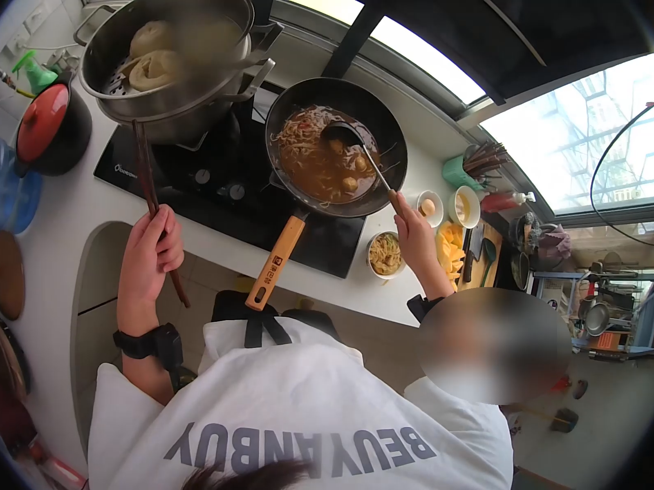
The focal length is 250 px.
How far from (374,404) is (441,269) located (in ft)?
0.854

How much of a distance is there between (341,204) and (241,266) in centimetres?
27.5

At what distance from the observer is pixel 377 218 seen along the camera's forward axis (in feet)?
2.305

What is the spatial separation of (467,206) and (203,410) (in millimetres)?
900

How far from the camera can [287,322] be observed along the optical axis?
0.489 meters

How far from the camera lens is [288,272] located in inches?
23.68

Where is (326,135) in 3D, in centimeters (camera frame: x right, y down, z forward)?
(0.0, -24.4, 52.7)

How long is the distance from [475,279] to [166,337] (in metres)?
0.948

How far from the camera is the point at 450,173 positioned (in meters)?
0.749

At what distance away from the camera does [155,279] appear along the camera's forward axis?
251mm

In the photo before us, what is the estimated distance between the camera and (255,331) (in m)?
0.456

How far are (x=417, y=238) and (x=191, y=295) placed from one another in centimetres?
118.1

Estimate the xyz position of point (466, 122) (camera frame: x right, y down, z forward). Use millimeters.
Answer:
(408, -346, 579)

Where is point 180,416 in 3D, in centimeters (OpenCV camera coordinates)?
(-14.7, 17.9, 17.9)

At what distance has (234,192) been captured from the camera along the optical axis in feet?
1.733

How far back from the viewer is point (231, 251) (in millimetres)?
564

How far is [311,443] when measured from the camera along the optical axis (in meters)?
0.189
